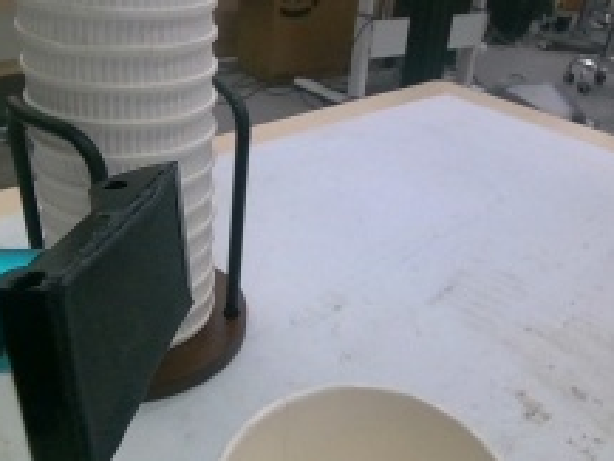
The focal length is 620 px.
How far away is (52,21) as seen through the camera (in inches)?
8.78

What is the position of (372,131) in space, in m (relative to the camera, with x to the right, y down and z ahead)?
(0.066, -0.100, 0.609)

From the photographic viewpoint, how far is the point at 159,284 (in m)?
0.091

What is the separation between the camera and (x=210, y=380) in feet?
1.009

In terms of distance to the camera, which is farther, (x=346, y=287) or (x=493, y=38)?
(x=493, y=38)

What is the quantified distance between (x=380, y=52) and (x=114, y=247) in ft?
8.036

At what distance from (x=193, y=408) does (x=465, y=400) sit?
0.130 metres

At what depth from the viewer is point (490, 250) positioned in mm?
428

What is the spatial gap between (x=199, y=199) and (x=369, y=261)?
0.156 meters

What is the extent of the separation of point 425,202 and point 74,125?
1.009ft

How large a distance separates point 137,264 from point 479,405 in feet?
0.841

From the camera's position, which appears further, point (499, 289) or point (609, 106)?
point (609, 106)

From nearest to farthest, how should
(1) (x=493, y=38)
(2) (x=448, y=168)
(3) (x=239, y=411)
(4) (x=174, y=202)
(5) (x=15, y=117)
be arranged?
(4) (x=174, y=202), (5) (x=15, y=117), (3) (x=239, y=411), (2) (x=448, y=168), (1) (x=493, y=38)

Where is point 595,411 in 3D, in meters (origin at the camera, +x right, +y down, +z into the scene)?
(0.145, 0.091, 0.301)

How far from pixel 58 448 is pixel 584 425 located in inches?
11.12

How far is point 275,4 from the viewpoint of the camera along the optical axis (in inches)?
100.61

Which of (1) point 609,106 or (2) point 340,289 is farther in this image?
(1) point 609,106

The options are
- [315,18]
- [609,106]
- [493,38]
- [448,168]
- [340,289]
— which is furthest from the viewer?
[493,38]

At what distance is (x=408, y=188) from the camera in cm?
50.5

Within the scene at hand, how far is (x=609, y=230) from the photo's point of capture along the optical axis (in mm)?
466

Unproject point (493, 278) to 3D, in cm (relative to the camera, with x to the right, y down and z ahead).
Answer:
(12.3, 3.2, 39.8)

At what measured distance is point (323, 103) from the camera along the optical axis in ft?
8.486

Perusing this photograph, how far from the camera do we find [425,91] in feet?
2.660
